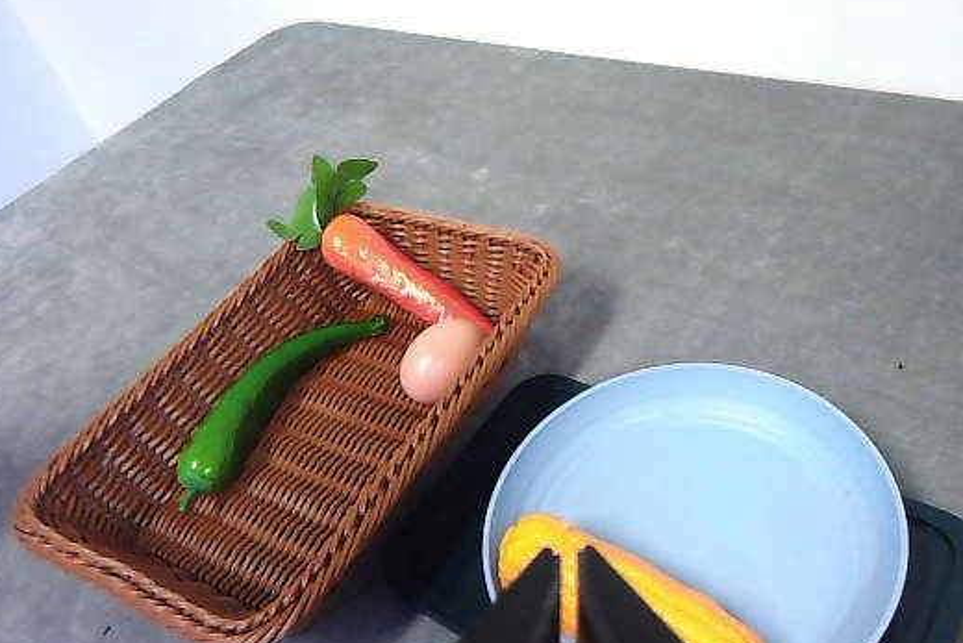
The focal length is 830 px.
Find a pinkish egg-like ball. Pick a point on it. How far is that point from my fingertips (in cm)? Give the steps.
Where the fingertips would meet: pixel (571, 570), depth ~ 12.3 cm
Pinkish egg-like ball: pixel (441, 360), depth ~ 47.3 cm
Ahead = object depth - fingertip depth = 47.3 - 12.3 = 35.0 cm
Right of the fingertips ~ -7.1 cm
Down from the fingertips ~ -3.5 cm
Total distance = sqrt(ahead**2 + right**2 + down**2) = sqrt(35.0**2 + (-7.1)**2 + (-3.5)**2) = 35.9 cm
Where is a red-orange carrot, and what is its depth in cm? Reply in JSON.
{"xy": [402, 271], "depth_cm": 53.5}
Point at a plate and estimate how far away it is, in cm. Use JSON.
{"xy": [717, 504], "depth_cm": 43.1}
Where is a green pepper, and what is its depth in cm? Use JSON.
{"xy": [262, 406], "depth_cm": 50.0}
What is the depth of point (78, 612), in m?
0.457
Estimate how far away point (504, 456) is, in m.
0.477
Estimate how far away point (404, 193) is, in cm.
69.9
